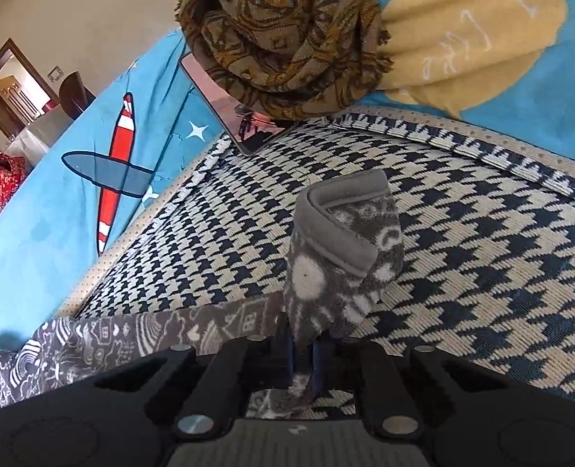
greater camera distance (pixel (107, 254), the brown patterned scarf located at (295, 18)):
pixel (107, 254)
pixel (10, 120) depth (from camera):
2954 mm
pixel (118, 232) z-depth:
413 mm
